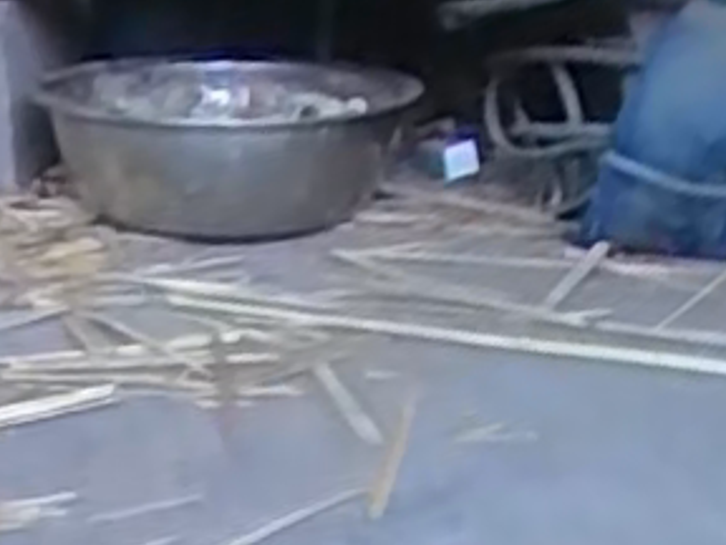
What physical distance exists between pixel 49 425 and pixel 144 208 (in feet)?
1.355

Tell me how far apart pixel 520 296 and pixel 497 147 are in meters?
0.359

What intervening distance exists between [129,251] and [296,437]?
0.352m

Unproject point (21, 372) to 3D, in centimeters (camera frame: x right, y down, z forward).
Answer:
(-24.8, 7.3, 110.1)

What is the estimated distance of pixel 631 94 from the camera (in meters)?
1.270

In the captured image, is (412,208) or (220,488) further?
(412,208)

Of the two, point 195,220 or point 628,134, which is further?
point 195,220

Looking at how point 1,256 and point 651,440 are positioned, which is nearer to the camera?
point 651,440

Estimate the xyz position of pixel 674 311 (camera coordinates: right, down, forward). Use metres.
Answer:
(0.236, 0.030, 1.197)

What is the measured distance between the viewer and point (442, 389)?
109.9 cm

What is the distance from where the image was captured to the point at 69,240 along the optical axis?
1.369 m

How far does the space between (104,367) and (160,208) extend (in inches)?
13.17

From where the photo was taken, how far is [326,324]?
1.169 m

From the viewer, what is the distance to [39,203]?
144.9 cm

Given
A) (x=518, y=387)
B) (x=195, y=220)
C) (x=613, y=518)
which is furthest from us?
(x=195, y=220)

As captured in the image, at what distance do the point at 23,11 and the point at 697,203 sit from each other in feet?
2.133

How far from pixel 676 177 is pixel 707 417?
0.915 feet

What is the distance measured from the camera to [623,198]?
50.90 inches

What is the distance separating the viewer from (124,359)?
1110 mm

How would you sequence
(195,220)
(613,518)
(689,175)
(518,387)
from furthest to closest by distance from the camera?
(195,220), (689,175), (518,387), (613,518)

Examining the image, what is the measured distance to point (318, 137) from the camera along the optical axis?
1.352m

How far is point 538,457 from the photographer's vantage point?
39.38 inches

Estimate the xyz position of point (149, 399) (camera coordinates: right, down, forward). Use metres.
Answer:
(-0.148, 0.088, 1.057)
